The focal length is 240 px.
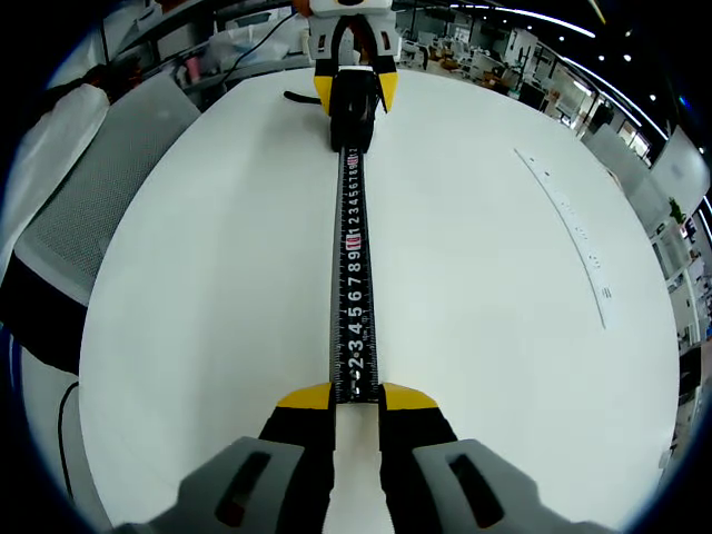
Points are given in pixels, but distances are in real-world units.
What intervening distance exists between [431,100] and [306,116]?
244mm

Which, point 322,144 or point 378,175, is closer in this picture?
point 378,175

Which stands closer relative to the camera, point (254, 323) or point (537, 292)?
point (254, 323)

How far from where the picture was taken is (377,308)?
0.501 feet

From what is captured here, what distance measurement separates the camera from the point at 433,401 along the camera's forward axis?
8.6 cm

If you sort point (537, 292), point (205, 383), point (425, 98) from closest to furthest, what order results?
point (205, 383), point (537, 292), point (425, 98)

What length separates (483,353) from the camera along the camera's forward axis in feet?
0.462

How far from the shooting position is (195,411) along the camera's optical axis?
0.361ft

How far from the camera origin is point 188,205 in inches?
7.48

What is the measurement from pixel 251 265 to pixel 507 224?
234 mm

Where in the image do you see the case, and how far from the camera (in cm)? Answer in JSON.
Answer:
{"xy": [355, 106], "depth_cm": 18.2}

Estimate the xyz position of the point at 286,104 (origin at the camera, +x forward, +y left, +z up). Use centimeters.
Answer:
(30.4, 12.4, 28.8)

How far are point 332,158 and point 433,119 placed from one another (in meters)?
0.198

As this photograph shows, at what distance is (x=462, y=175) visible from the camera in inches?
8.93

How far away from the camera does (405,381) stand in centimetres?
13.2

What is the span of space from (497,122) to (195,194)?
1.695 feet

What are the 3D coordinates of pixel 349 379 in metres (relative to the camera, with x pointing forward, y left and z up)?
(0.114, 0.006, -0.054)

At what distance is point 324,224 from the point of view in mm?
182

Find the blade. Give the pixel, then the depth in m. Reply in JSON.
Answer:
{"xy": [355, 284], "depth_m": 0.142}
